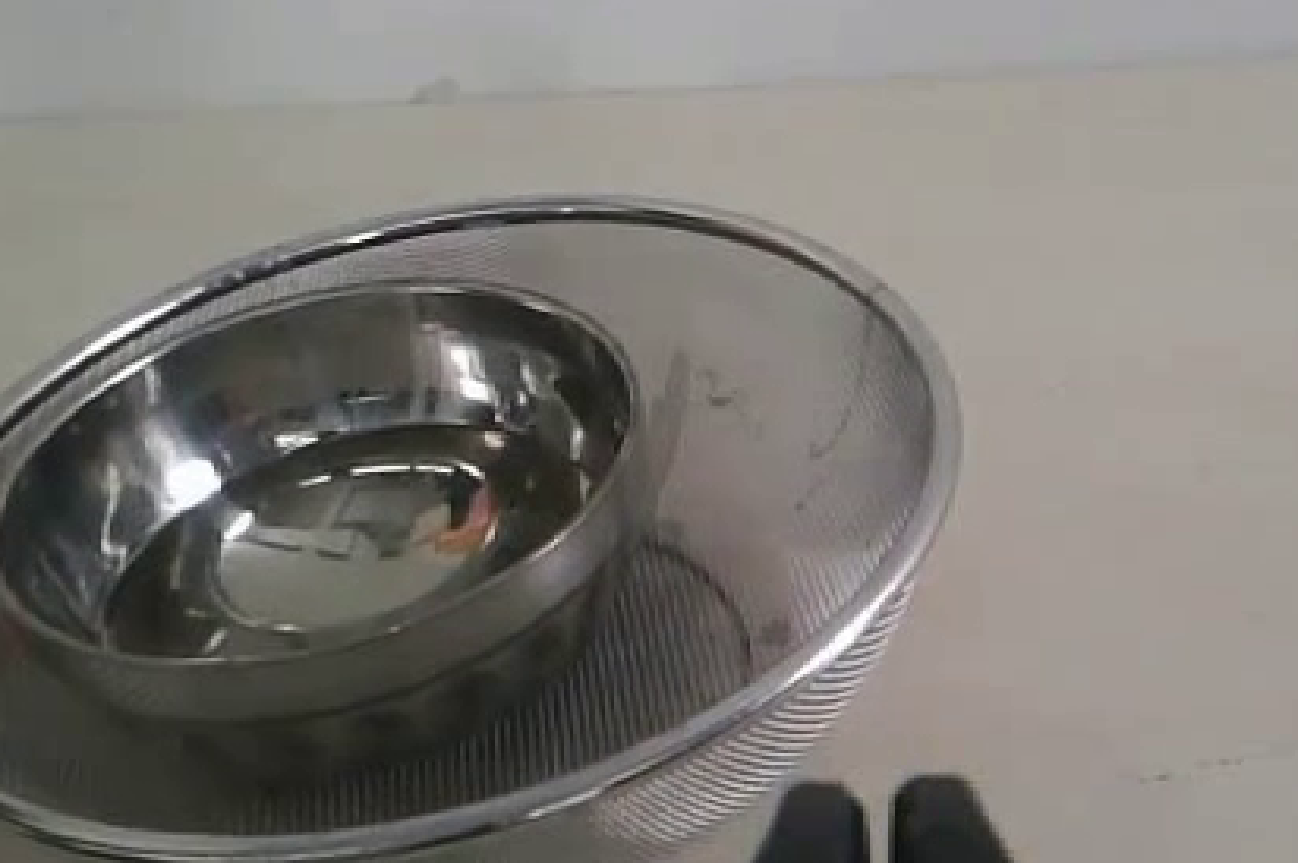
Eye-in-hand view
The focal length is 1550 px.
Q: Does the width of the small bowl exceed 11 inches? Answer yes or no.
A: no
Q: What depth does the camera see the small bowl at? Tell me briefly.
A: Estimated at 14.5 inches.
